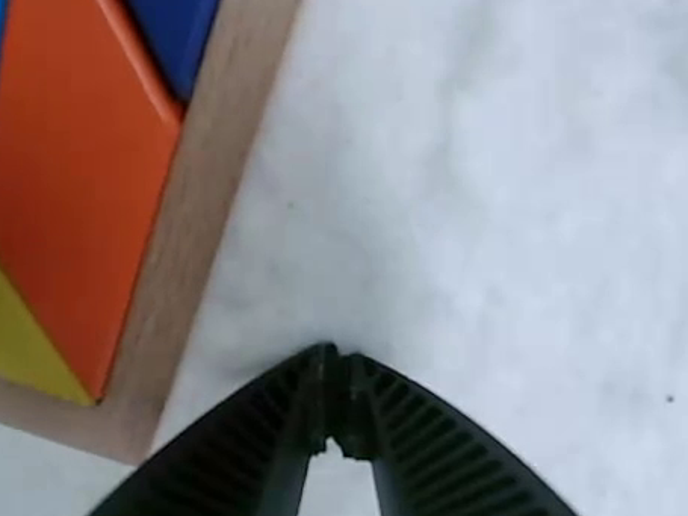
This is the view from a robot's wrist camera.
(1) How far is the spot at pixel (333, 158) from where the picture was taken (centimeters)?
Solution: 10.6 centimeters
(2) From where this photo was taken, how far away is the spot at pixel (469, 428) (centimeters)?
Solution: 9.9 centimeters
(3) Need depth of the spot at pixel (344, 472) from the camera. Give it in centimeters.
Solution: 12.8 centimeters
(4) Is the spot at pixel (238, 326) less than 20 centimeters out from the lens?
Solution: yes
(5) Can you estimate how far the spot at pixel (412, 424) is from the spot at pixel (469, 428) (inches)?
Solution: 0.3 inches
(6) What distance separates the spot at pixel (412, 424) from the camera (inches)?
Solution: 4.0 inches
